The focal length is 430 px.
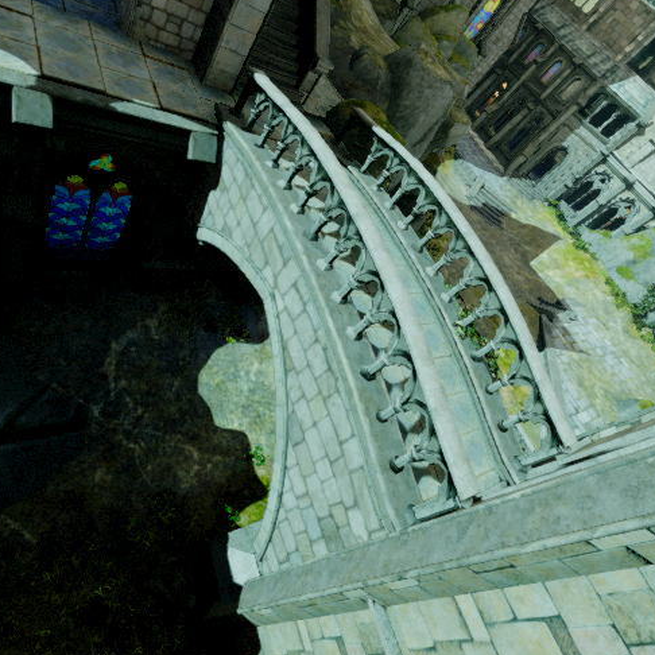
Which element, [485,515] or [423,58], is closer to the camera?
[485,515]

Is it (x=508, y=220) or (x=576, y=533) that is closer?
(x=576, y=533)

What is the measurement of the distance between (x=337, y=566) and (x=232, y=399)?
292 inches

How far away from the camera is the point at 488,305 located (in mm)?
8544

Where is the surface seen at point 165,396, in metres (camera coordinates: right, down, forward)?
(-4.60, 1.93, 12.03)

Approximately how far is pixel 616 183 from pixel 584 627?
4165cm

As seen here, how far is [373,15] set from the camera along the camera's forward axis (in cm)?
1903

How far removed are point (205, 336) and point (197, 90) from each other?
7059mm

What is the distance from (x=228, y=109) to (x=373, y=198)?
3.92 metres

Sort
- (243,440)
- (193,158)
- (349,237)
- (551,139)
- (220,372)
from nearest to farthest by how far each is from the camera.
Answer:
(349,237) → (193,158) → (243,440) → (220,372) → (551,139)

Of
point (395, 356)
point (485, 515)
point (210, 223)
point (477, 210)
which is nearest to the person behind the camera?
point (485, 515)

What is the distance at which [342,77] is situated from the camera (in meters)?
14.4

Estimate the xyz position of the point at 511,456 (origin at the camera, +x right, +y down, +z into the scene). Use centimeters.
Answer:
(337, 235, 834)

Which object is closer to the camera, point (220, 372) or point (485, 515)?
point (485, 515)

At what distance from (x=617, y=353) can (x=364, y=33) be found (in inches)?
1002

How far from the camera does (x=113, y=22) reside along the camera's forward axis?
366 inches

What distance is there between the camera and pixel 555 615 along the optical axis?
443 cm

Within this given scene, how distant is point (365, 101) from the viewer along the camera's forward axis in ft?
42.4

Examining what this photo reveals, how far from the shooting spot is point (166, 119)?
8.51 meters

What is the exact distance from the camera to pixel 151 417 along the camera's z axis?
11601mm

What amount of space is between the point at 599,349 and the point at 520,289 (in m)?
5.86

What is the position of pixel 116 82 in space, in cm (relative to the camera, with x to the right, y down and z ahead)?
(-428, -496, 823)

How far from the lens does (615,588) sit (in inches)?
159
